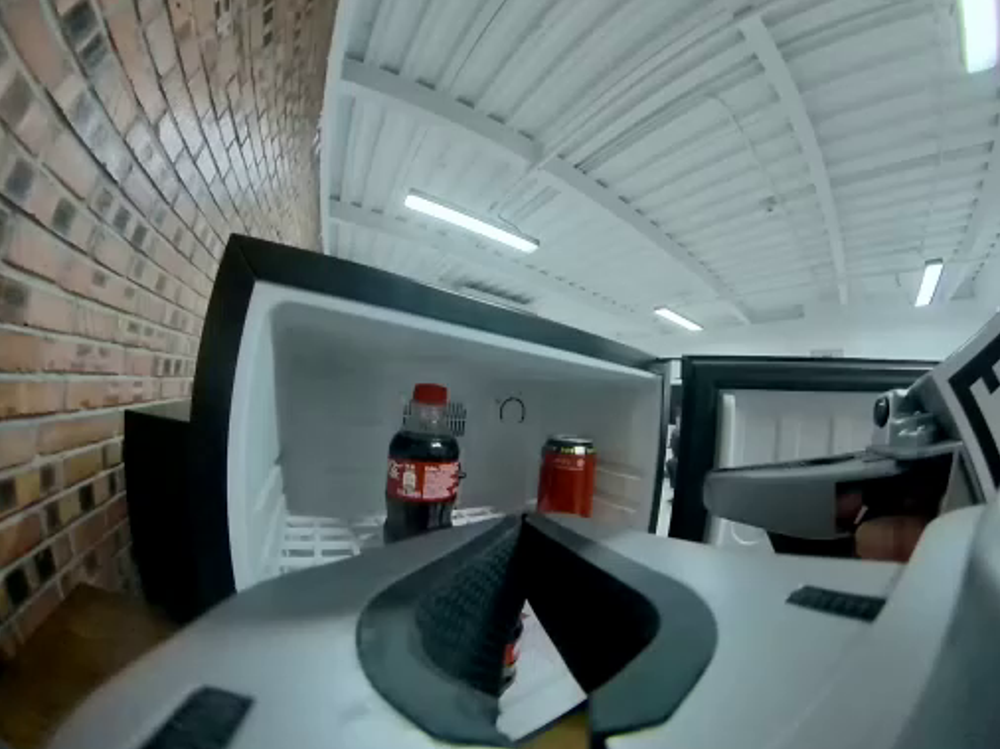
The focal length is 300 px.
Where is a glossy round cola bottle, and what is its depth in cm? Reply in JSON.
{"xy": [425, 461], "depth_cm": 22.1}
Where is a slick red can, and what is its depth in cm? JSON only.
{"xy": [568, 477], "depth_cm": 31.5}
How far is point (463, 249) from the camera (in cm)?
311.5
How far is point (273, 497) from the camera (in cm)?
18.5
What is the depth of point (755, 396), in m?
0.266
